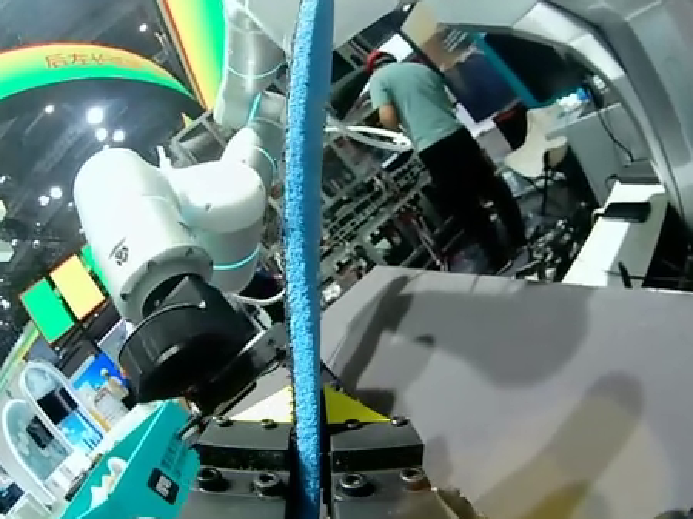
Q: How far does the insole at (x=302, y=210) lie from the point of view of this shot?
A. 3.5 cm
B. 0.8 cm
C. 7.4 cm
D. 1.6 cm
A: C.
Q: What's the range from the camera to point (x=558, y=93)?
A. 48.4 cm
B. 87.8 cm
C. 159.2 cm
A: B.
Q: Point (x=451, y=250) — depth?
A. 266.4 cm
B. 520.5 cm
A: A.
Q: Can you tell if point (x=113, y=46) is closer to the camera than point (x=193, y=70)?
A. Yes
B. No
A: A.
Q: Depth reading at point (x=294, y=205)?
A. 5.1 cm
B. 7.4 cm
A: B.
Q: What is the Euclidean distance between the insole at (x=302, y=210) and point (x=391, y=493)?
A. 21.1 cm
B. 4.1 cm
C. 7.0 cm
D. 12.2 cm
A: C.
Q: What's the camera's distance to point (x=268, y=16)?
A. 39.9 cm
B. 26.2 cm
A: B.
